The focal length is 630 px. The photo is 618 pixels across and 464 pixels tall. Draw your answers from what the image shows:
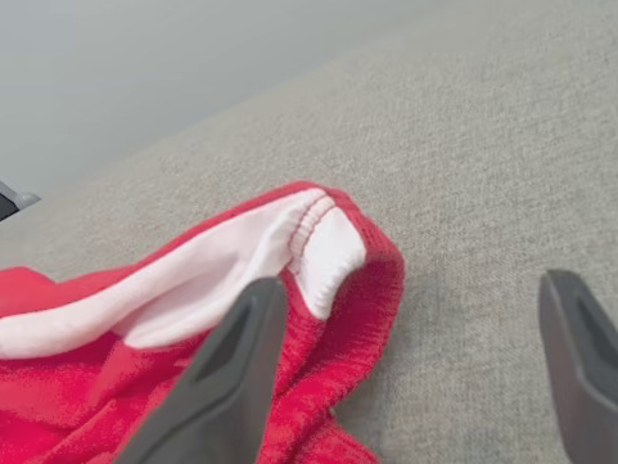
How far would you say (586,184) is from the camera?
167mm

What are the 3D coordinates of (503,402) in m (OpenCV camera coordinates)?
(0.045, 0.040, 0.145)

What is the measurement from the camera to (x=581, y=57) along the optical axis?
0.20 meters

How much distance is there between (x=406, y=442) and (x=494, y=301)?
42 millimetres

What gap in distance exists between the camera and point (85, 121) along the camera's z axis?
0.73m

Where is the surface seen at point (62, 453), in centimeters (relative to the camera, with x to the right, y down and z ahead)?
(-6.3, 5.7, 17.9)

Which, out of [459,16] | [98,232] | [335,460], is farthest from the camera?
[98,232]

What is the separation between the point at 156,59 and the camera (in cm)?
64.8

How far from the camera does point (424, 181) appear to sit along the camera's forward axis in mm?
212

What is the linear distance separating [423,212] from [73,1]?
1.732 feet

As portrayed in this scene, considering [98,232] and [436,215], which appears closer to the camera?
[436,215]

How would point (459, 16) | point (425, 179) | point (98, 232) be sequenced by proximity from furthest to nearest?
point (98, 232) > point (459, 16) > point (425, 179)

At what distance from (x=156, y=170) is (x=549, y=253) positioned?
0.25 metres

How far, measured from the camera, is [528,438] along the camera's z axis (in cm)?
13.6

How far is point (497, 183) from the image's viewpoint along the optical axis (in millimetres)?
189

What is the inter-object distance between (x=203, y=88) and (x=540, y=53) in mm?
491

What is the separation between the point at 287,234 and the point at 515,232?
70 millimetres

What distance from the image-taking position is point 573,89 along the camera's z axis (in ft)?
0.64

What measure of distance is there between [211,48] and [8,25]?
199 mm

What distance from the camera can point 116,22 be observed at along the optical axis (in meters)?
0.62

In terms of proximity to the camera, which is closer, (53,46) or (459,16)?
(459,16)

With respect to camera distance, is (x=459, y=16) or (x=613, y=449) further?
(x=459, y=16)

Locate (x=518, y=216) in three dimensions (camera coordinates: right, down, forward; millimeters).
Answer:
(60, -4, 176)
